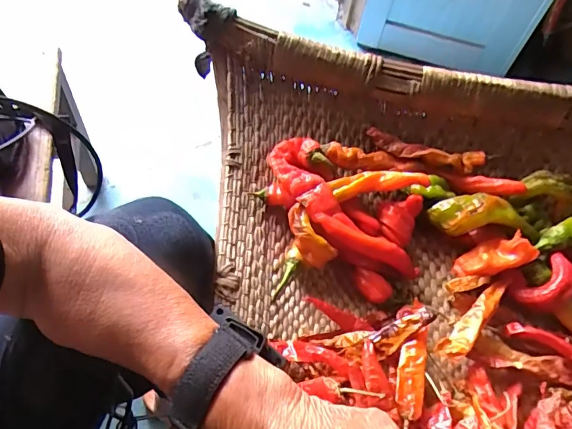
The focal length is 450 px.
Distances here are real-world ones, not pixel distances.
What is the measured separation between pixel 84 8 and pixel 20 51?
0.188 m

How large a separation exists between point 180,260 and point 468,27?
3.139ft

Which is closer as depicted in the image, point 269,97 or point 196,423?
point 196,423

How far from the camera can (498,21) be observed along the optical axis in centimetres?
99.9

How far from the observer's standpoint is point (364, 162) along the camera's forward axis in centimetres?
45.6

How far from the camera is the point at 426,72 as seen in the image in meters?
0.447

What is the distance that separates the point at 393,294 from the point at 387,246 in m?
0.053

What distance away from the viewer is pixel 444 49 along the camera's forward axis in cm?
109.8

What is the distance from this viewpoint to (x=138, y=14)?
530 millimetres

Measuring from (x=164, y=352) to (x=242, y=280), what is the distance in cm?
13.8

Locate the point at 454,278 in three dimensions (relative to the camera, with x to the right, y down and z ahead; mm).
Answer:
(154, 59, 427)

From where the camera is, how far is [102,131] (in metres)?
1.010

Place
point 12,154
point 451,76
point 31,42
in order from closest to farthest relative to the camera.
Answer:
point 451,76 < point 12,154 < point 31,42

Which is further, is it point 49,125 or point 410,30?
point 410,30

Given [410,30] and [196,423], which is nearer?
[196,423]

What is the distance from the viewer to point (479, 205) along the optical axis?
1.413 ft

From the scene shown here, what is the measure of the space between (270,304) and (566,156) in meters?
0.337

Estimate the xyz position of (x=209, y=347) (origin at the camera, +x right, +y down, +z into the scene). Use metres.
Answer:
(-0.047, 0.081, 0.271)

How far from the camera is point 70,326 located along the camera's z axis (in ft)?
0.924

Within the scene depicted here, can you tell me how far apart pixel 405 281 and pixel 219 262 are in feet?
0.586

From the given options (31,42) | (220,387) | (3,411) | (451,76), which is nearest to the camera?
(220,387)

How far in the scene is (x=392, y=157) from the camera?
1.525ft

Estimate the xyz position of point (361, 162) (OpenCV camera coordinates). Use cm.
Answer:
(7.4, -5.2, 45.5)
